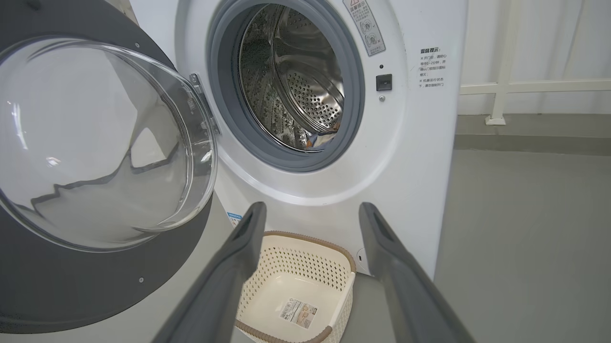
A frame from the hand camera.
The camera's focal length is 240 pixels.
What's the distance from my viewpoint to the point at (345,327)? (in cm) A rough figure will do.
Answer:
~49 centimeters.
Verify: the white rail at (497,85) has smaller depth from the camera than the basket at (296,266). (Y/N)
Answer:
N.
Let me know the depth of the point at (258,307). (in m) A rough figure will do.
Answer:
~0.57 meters.
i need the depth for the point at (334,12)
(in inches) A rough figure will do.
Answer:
~13 inches.
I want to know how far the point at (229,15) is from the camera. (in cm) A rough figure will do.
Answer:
~39 centimeters.
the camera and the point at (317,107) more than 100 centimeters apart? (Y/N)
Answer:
N.
